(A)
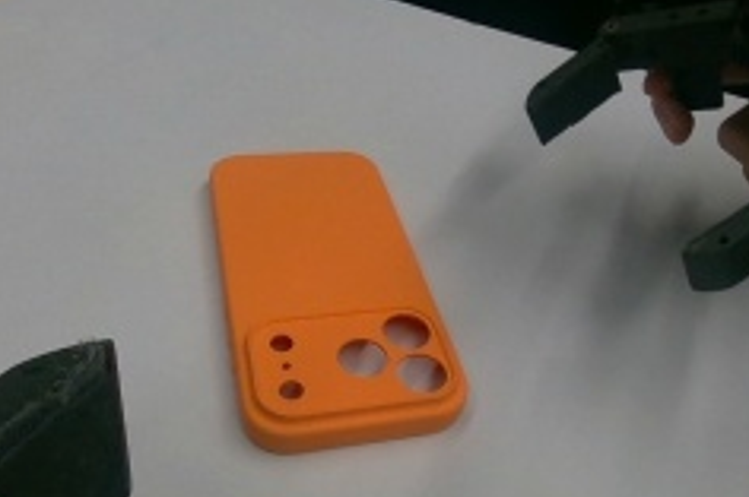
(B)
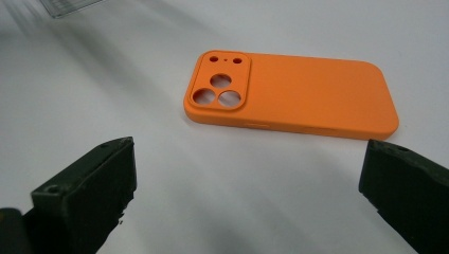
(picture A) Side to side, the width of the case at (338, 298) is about 0.075 meters.
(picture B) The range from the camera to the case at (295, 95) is 0.172 meters.
